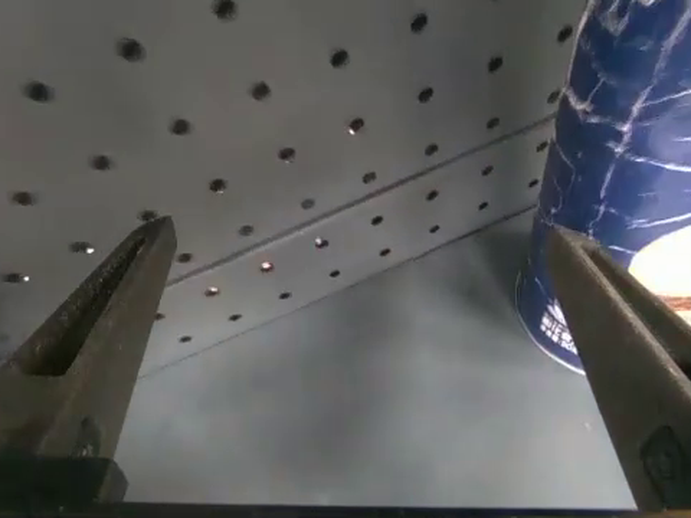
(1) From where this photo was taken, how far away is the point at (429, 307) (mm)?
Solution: 216 mm
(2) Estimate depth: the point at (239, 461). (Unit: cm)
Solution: 18.9 cm
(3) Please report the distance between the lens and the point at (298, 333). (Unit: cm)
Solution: 21.7 cm
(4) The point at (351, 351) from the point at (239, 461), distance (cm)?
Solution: 6.5 cm
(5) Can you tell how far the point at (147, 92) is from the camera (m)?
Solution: 0.122 m
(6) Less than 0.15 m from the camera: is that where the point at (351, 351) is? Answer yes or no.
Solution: no
